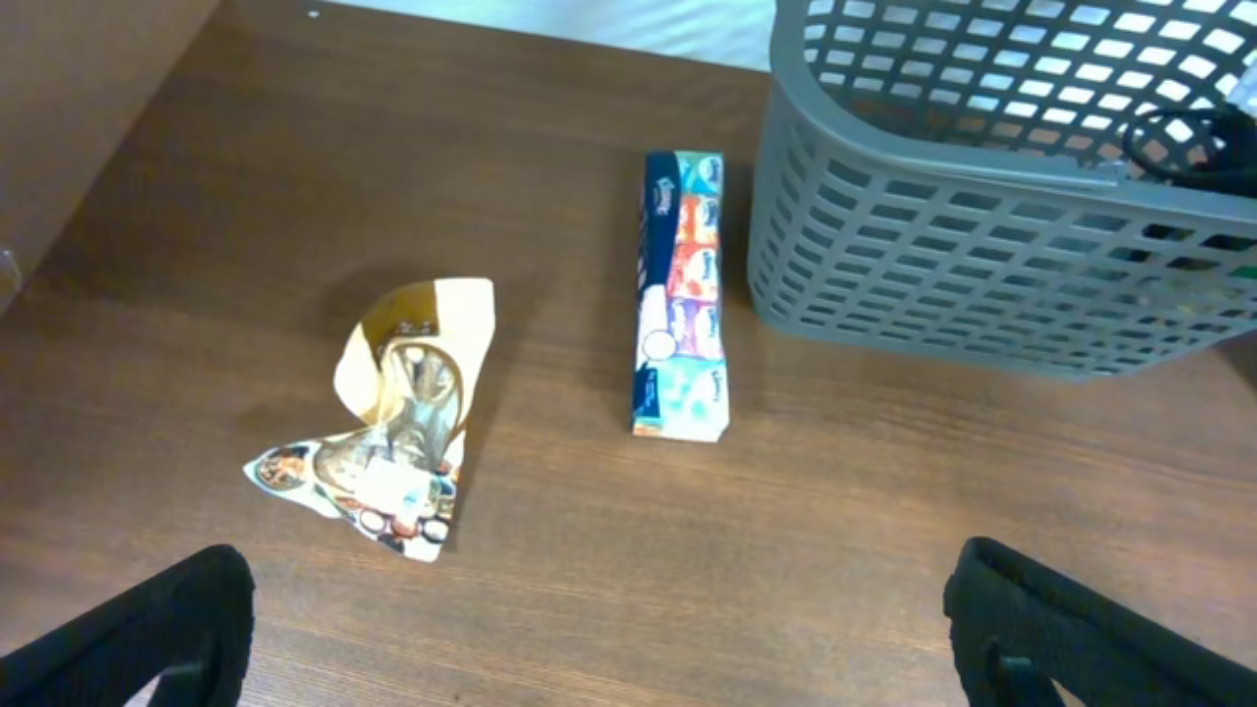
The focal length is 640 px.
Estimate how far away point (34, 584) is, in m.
0.452
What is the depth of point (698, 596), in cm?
47.8
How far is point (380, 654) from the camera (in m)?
0.448
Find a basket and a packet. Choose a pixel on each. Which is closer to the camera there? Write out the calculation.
Basket: pixel (967, 238), depth ≈ 38.2 cm
Packet: pixel (374, 478), depth ≈ 45.9 cm
Depths: 38.2 < 45.9
Closer to the camera: basket
